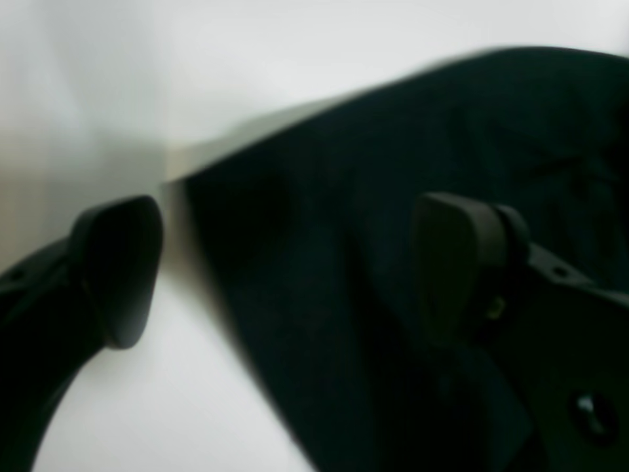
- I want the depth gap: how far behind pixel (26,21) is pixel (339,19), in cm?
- ~4.6 centimetres
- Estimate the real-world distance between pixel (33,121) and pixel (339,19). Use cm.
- ~12.8 centimetres
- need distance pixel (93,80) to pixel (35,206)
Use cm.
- ~4.7 centimetres
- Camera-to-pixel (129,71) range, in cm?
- ~12.4 centimetres
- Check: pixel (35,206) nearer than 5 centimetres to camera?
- no
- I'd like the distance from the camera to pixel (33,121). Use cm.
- ~11.1 centimetres
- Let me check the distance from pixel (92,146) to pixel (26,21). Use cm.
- ~4.6 centimetres
